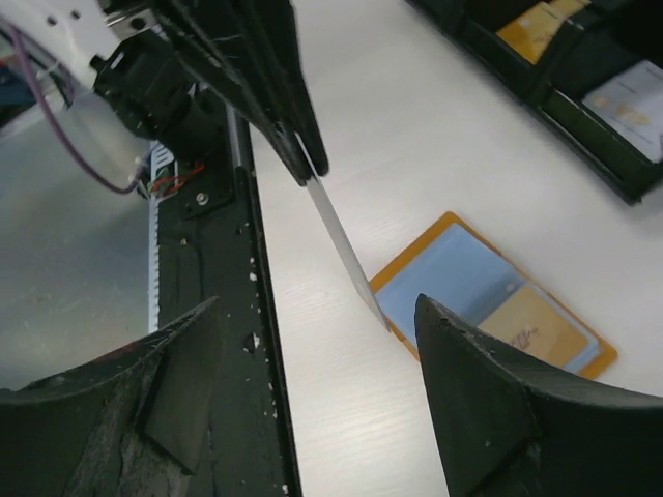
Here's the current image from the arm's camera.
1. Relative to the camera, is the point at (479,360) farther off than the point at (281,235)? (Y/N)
N
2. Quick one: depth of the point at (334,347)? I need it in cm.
33.7
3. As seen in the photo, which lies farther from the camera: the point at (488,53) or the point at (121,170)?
point at (121,170)
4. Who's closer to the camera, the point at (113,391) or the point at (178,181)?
point at (113,391)
